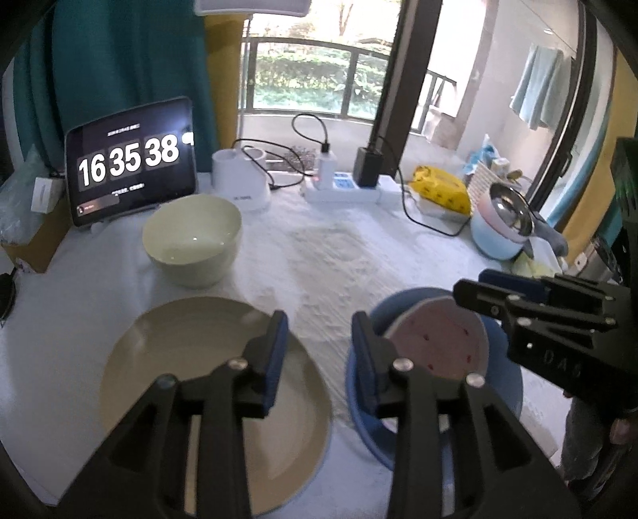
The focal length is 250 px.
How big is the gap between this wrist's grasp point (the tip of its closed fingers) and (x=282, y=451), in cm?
12.3

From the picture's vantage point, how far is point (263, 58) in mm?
1193

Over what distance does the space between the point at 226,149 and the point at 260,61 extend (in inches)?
57.63

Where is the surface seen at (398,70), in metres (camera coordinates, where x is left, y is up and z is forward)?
(-0.182, 0.414, 0.402)

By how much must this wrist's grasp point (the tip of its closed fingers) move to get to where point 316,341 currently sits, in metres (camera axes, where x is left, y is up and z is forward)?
(0.000, -0.051, 0.110)

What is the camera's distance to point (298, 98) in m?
1.445

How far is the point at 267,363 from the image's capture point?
0.081 m

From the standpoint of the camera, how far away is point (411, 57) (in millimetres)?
362

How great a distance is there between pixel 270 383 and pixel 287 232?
28.6cm

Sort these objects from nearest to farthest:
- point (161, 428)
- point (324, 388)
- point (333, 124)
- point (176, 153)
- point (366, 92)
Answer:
point (161, 428) → point (324, 388) → point (176, 153) → point (366, 92) → point (333, 124)

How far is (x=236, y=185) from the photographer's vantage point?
0.367 m

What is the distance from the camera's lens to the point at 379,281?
308mm

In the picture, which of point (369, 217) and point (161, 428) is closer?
point (161, 428)

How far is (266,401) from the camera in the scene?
0.234 feet

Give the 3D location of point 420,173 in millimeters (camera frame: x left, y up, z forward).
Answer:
(-206, 167, 435)

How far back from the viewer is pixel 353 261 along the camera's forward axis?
32.7 cm

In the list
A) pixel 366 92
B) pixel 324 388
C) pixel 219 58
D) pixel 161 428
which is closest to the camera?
pixel 161 428

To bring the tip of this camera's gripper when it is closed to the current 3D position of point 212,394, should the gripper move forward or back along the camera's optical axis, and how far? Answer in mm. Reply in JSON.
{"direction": "back", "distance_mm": 68}

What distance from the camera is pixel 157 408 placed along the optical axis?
53 mm

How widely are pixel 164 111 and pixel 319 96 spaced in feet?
4.856

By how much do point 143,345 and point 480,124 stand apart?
104.01 inches

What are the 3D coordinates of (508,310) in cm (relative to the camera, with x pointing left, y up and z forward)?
(-9.6, -2.6, 9.3)

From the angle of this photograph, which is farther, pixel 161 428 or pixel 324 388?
pixel 324 388

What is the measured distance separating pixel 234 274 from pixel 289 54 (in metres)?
1.636

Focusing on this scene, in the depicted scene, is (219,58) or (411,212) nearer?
(219,58)

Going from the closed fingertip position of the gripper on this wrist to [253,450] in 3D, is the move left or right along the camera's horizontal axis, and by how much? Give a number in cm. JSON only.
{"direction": "left", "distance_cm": 5.2}

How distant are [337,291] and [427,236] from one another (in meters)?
0.210
